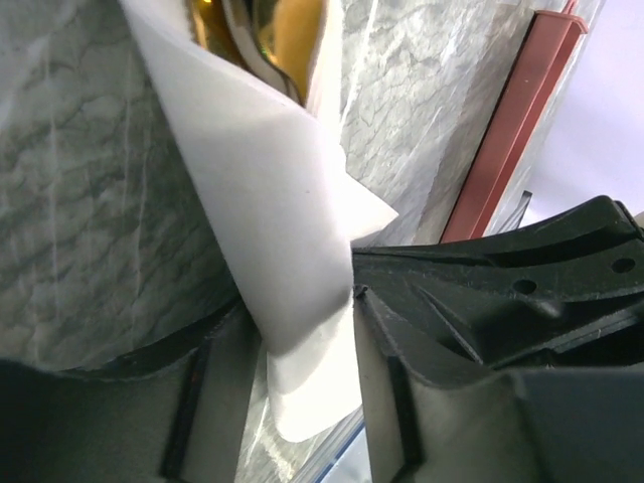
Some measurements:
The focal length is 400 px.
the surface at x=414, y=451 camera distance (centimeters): 6.0
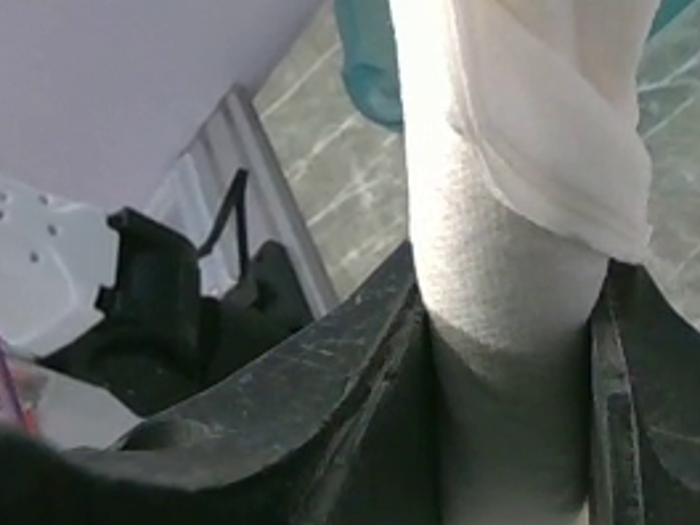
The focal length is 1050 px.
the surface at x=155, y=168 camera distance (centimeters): 90.1
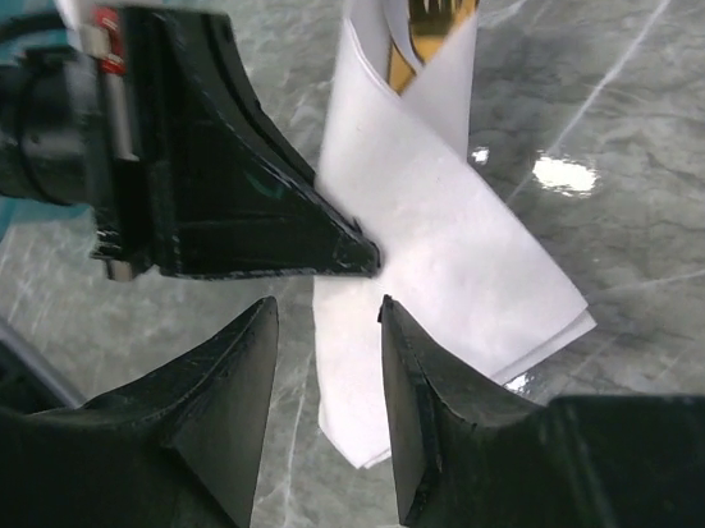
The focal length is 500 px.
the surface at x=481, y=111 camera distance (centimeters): 25.0
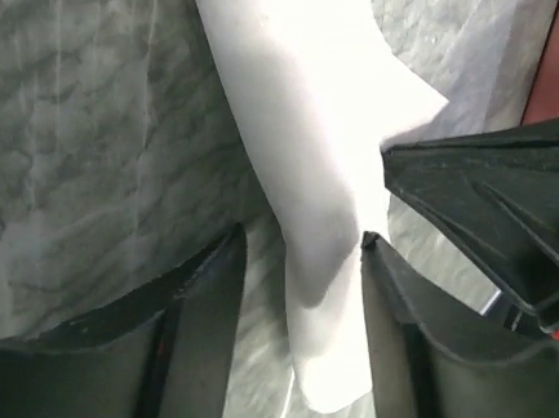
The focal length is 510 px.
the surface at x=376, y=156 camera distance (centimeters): 16.9
